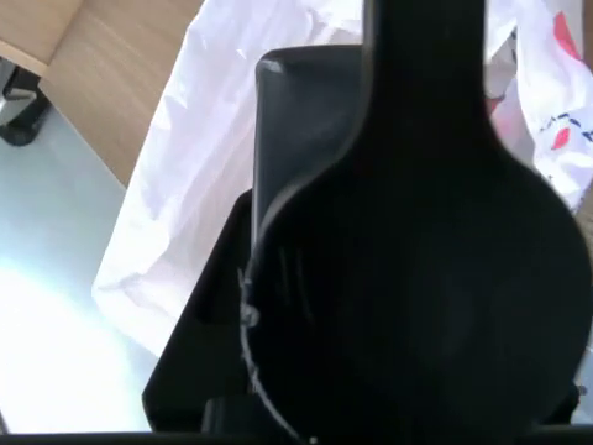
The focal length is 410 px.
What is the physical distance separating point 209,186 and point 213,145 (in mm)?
34

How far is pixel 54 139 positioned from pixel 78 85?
1.48 metres

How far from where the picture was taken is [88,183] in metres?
1.60

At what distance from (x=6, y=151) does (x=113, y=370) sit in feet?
4.31

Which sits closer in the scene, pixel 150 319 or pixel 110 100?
pixel 150 319

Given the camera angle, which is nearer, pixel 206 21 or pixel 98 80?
pixel 206 21

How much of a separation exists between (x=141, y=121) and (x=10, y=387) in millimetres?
1597

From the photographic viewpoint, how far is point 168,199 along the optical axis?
0.28 m

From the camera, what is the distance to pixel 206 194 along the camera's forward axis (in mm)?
305

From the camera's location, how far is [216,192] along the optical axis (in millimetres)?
310

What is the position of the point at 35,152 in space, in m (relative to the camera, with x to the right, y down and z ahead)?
(-1.191, -0.319, 1.819)

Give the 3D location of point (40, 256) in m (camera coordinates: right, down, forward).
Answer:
(-1.051, 0.139, 1.637)

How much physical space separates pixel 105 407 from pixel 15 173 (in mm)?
1210

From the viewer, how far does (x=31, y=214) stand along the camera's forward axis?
1.73 m

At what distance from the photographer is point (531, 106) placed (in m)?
0.19

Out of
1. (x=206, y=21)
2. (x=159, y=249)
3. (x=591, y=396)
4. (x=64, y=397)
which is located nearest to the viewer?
(x=591, y=396)

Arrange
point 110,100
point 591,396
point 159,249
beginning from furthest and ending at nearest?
point 110,100 → point 159,249 → point 591,396

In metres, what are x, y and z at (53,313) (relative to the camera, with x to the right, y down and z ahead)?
(-0.923, 0.345, 1.520)

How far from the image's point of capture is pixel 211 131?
0.28 m

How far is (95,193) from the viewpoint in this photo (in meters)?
1.56

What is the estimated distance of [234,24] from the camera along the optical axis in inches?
9.88

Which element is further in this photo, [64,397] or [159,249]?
[64,397]

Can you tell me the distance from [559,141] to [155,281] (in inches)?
10.56
